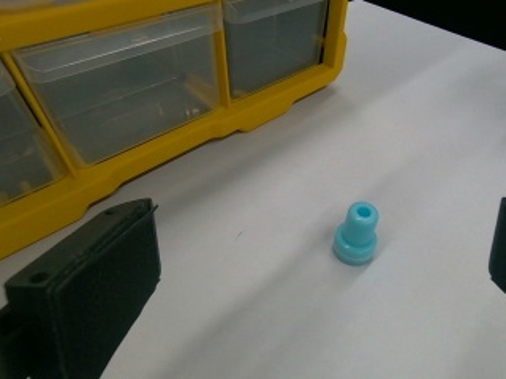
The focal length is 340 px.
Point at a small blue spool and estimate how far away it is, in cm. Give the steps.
Location: (353, 247)
Opposite edges: (338, 231), (375, 235)
Apparent size = sqrt((375 - 338)^2 + (235 - 231)^2) = 37 px
True size ≈ 2.3 cm
Distance from the camera = focal length * true size / apparent size = 340 * 2.3 / 37 = 21.1 cm
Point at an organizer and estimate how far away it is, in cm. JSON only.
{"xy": [272, 27], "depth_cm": 27.0}
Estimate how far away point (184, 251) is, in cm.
21.3
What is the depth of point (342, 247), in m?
0.207
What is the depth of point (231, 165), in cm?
26.8
